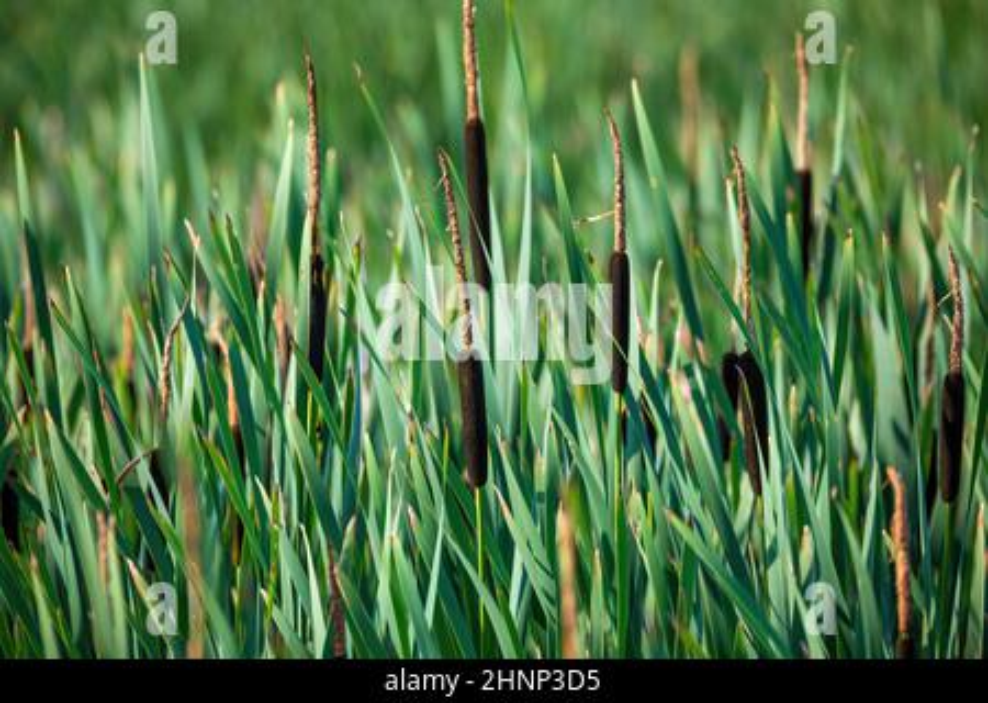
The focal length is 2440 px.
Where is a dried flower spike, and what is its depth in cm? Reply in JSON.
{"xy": [466, 363], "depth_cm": 223.3}
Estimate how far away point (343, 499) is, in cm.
239.1
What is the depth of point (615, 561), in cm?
224.6
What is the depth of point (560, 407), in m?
2.402
